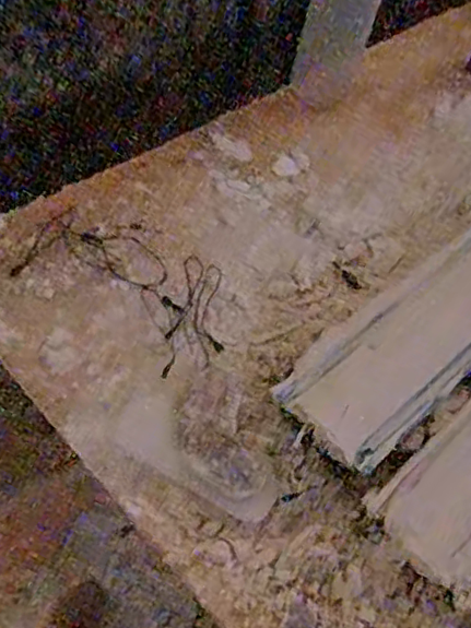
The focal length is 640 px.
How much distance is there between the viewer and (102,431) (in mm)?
554

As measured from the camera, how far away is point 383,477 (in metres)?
0.526

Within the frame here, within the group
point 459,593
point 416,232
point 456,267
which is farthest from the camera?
point 416,232

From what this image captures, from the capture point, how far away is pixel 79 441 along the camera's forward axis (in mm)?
550

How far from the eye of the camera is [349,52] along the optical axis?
870 mm

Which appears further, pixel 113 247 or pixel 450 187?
pixel 450 187

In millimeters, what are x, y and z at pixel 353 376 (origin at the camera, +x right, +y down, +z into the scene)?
(106, 56, 568)

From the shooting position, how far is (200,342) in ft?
2.040

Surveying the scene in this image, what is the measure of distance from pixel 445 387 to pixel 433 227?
0.786ft

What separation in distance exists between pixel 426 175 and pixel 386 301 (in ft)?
0.872

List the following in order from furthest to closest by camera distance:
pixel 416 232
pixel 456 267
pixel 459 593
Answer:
pixel 416 232 > pixel 456 267 > pixel 459 593

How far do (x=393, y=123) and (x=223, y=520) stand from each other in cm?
59.2

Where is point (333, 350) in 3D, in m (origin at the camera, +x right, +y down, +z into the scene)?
(0.091, 0.034, 0.588)

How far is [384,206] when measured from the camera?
77.0cm

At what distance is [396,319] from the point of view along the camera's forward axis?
60.8 centimetres

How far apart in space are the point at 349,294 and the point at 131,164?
29.2 cm

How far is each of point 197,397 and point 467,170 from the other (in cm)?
48.4

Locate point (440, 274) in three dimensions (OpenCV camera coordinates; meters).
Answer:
(0.208, -0.039, 0.651)

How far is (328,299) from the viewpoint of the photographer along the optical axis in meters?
0.675

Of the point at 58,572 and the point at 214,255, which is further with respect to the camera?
the point at 214,255

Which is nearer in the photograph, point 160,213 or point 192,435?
point 192,435

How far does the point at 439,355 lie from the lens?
0.597 m

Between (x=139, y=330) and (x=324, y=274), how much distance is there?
21.2cm
